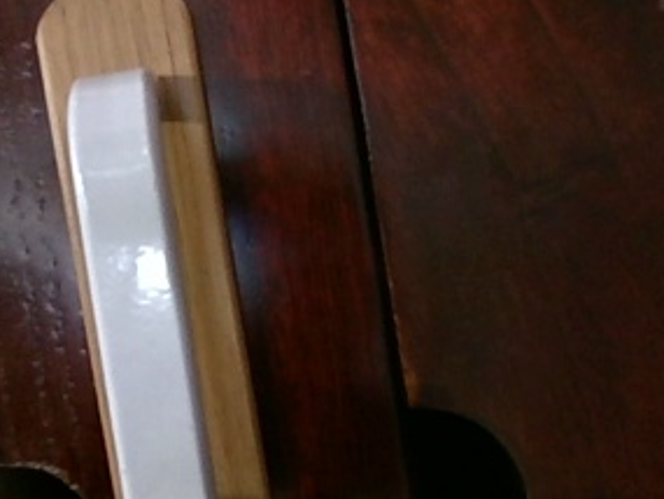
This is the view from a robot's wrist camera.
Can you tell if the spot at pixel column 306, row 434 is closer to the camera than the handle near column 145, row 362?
no
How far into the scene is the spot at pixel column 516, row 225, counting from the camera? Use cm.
It's 17.3 cm away.
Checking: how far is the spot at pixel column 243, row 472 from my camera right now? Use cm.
It's about 16.6 cm away.
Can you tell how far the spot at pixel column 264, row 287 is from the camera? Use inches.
6.7 in, roughly.
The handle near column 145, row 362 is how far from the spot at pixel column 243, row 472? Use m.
I'd say 0.038 m.
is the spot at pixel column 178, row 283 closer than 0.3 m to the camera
yes
